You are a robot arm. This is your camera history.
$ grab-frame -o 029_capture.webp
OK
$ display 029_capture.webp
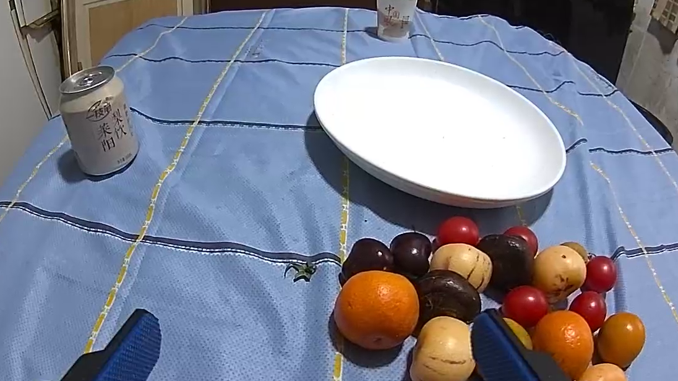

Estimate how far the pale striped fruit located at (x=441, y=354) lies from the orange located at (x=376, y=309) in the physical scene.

4.1 centimeters

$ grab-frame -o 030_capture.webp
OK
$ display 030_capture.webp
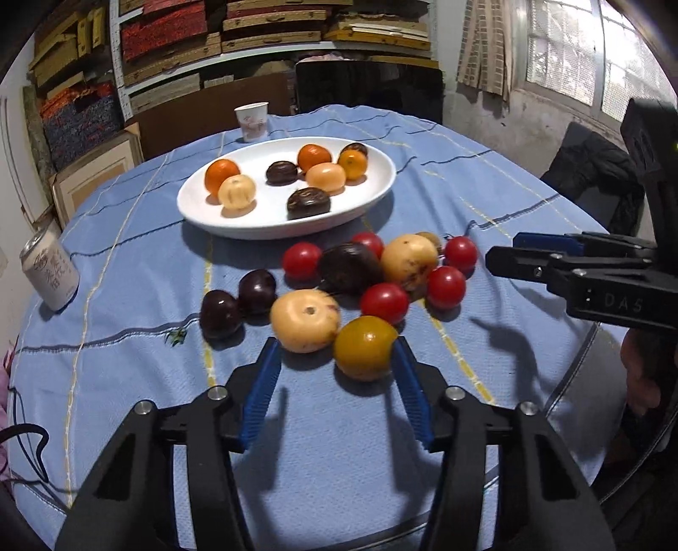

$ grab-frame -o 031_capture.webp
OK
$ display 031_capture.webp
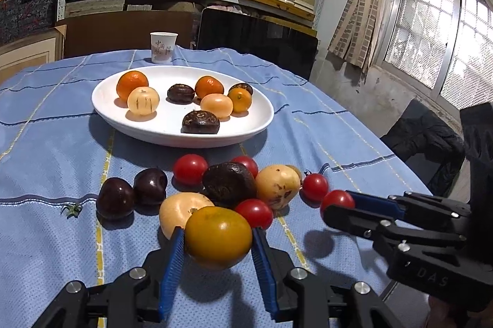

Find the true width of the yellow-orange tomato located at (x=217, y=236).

3.7 centimeters

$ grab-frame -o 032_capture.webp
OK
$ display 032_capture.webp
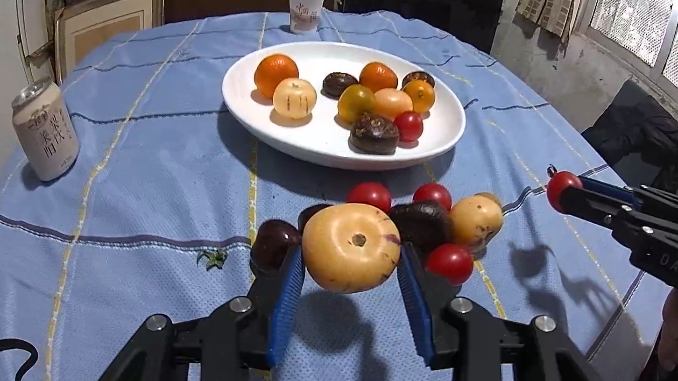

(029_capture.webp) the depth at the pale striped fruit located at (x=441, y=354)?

17.2 centimeters

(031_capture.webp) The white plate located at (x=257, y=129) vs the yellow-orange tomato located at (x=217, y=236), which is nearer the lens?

the yellow-orange tomato

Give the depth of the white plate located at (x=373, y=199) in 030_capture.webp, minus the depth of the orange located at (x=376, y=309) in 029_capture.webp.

3.1 centimeters

